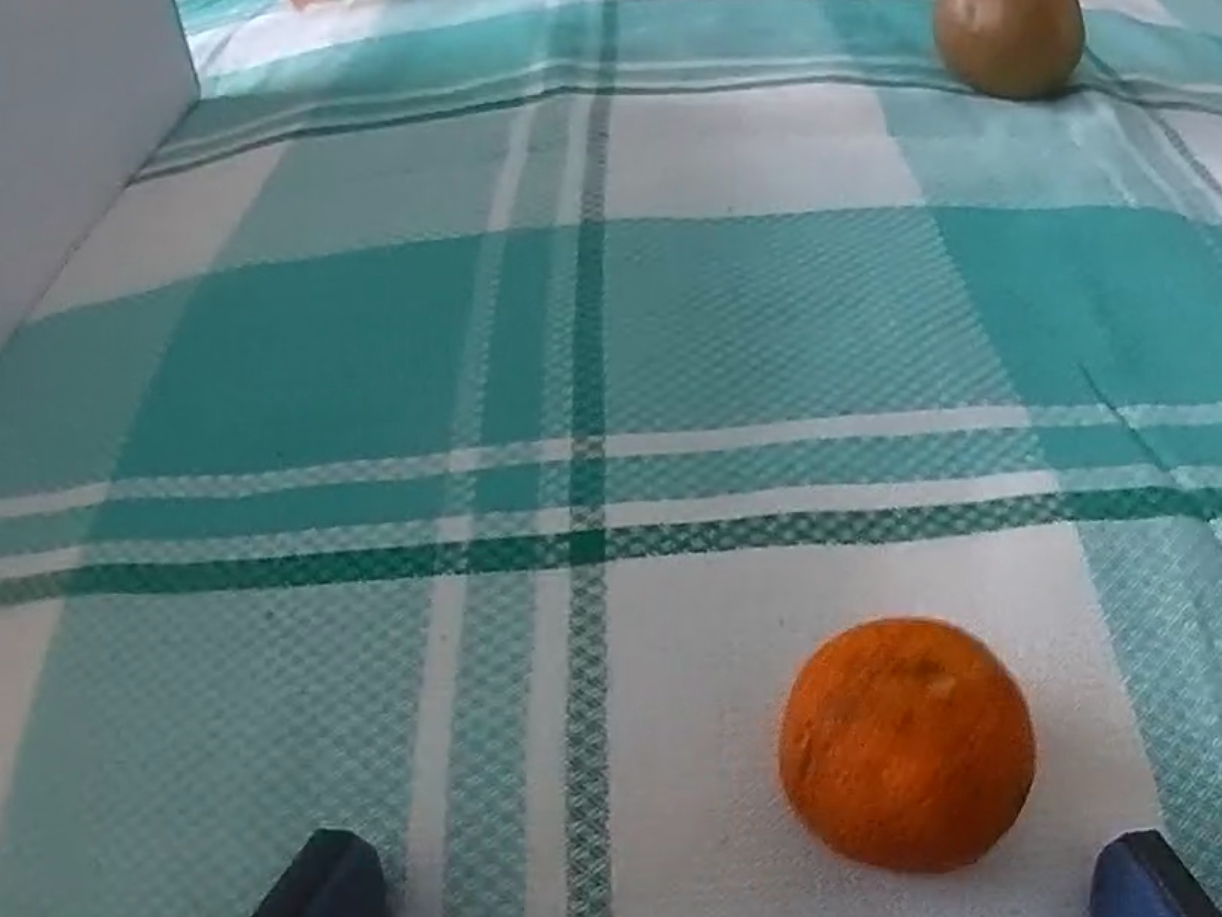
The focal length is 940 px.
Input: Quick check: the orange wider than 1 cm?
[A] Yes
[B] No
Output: [A] Yes
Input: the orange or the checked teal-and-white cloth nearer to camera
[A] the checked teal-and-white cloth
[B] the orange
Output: [B] the orange
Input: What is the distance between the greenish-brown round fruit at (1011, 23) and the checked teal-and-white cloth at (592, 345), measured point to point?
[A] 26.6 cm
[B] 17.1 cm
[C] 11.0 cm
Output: [B] 17.1 cm
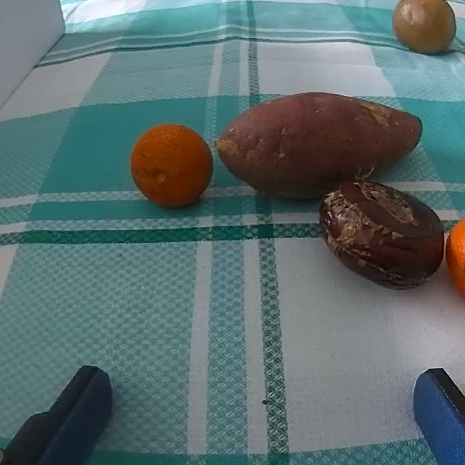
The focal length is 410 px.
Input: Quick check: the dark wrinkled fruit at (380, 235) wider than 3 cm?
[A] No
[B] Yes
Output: [B] Yes
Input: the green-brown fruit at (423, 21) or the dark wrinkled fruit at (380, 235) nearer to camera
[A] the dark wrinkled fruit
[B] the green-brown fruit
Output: [A] the dark wrinkled fruit
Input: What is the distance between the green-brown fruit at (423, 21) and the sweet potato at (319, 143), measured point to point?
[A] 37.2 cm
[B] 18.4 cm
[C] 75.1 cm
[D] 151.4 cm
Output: [B] 18.4 cm
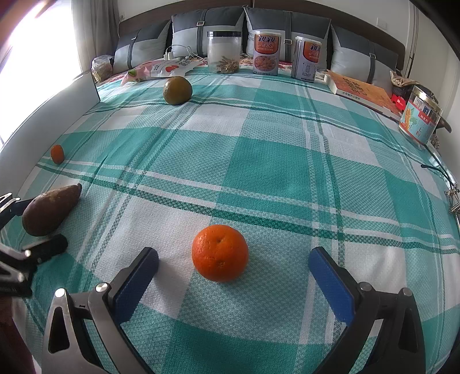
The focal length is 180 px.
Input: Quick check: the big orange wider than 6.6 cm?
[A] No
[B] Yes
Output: [A] No
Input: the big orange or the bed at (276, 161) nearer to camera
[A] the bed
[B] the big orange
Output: [B] the big orange
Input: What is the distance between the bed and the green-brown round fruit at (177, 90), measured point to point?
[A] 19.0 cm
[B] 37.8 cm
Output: [A] 19.0 cm
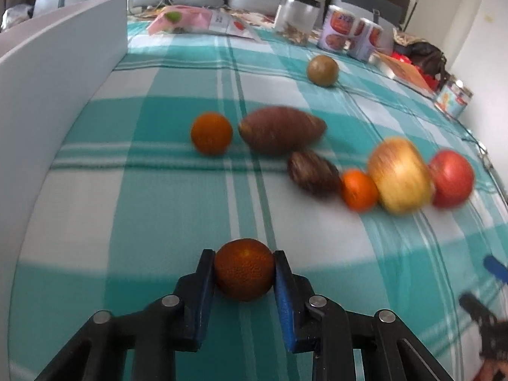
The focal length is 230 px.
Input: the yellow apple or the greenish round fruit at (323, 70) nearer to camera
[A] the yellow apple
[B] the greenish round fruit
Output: [A] the yellow apple
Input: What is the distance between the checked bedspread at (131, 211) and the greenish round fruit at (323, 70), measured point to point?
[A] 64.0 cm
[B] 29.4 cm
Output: [B] 29.4 cm
